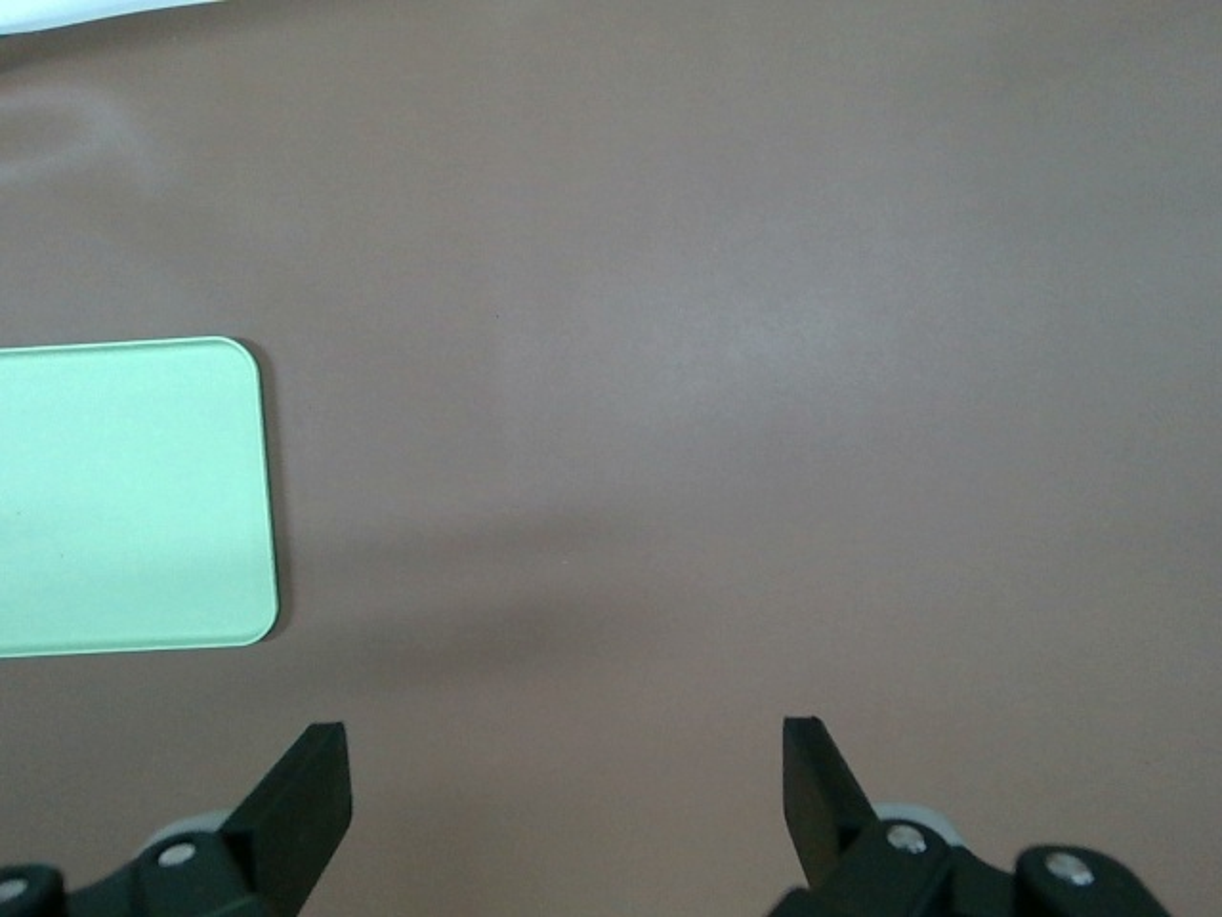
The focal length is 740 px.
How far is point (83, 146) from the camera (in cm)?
62.2
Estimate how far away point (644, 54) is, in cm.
60.6
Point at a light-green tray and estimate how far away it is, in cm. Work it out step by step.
Position in the image: (134, 459)
Edge pixels: (124, 342), (140, 649)
Span in pixels = √((140 - 124)² + (649 - 342)²) = 307 px
Physical span ≈ 26.8 cm
Distance = focal length · physical span / span in pixels = 740 · 26.8 / 307 = 64.6 cm
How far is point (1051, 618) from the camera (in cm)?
63.0
